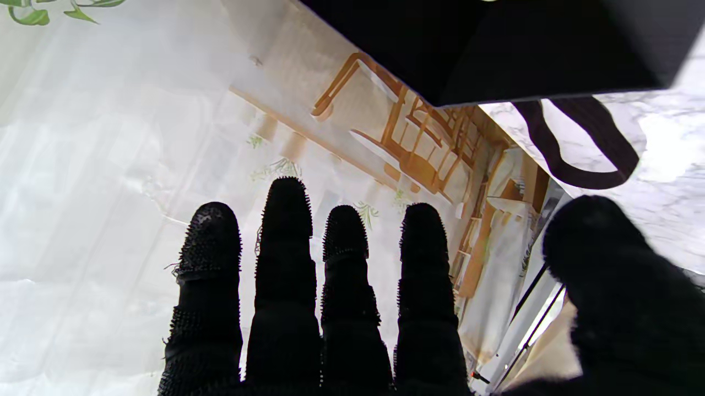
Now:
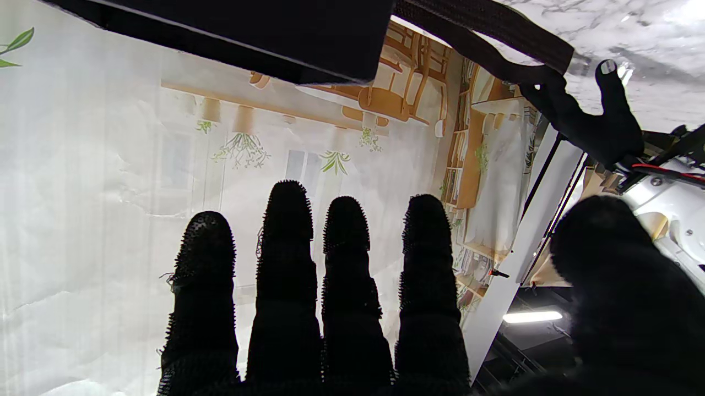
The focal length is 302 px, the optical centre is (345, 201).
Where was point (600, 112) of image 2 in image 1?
hidden
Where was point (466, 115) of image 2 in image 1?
[482, 205]
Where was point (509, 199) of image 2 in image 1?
[502, 299]
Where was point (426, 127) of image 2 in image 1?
[449, 206]
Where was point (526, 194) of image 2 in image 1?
[518, 298]
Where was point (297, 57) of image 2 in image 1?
moved
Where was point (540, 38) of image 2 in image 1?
[618, 142]
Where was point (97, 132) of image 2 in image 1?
[147, 113]
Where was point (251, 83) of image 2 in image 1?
[312, 115]
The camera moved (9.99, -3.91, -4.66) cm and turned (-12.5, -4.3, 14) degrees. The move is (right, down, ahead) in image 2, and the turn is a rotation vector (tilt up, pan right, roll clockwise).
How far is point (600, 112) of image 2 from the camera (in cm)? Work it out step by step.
In image 1: hidden, so can't triangulate
Depth by eye ≈ 70.3 cm
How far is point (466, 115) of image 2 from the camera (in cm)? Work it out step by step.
In image 1: (482, 205)
Lens distortion: small
Without the rotation = (482, 205) rotated by (12.5, 4.3, -14) degrees = (504, 99)
Disparity in x = 504 - 466 = 38 px
Pixels from centre = 504 - 345 = 159 px
Depth = (focal length · move right - pixels from centre · move ahead) / disparity = (302 · 9.99 - 159 · (-4.66)) / 38 = (3016.98 - (-740.94)) / 38 = 3757.92 / 38 = 98.9 cm
